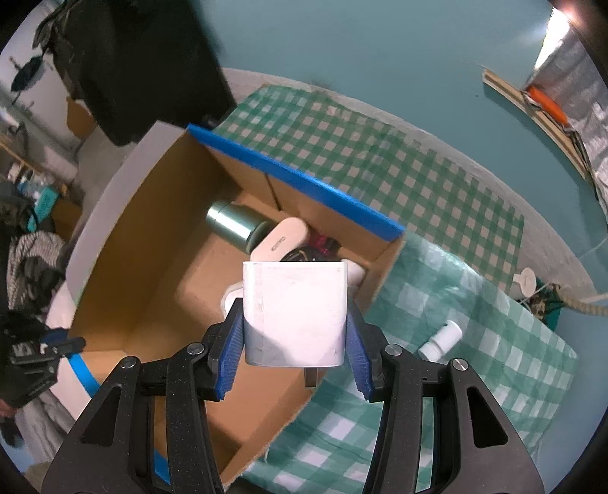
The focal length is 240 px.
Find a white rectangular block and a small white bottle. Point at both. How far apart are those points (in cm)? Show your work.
White rectangular block: at (294, 304), depth ≈ 9.9 cm
Small white bottle: at (442, 342), depth ≈ 19.8 cm
Gap across the image ≈ 17.4 cm
Depth gap = 19.8 - 9.9 = 9.9 cm
Total distance = √(gap across the image² + depth gap²) = √(17.4² + 9.9²) = 20.0 cm
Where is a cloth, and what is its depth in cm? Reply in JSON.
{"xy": [338, 431], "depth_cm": 20.4}
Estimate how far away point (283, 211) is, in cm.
28.1
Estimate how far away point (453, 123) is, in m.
0.51
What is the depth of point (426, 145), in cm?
63.4
